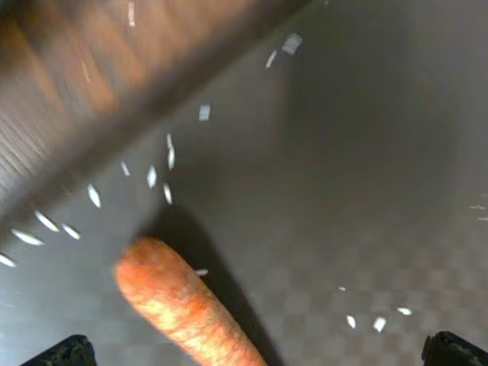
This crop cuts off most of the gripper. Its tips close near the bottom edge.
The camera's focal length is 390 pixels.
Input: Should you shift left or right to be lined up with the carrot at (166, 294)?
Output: I'm going with left.
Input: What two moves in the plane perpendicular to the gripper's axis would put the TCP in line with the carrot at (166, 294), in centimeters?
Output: Go 3.4 centimeters to the left and 2.1 centimeters down.
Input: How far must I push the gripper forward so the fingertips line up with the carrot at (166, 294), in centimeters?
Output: About 5.1 centimeters along the axis.
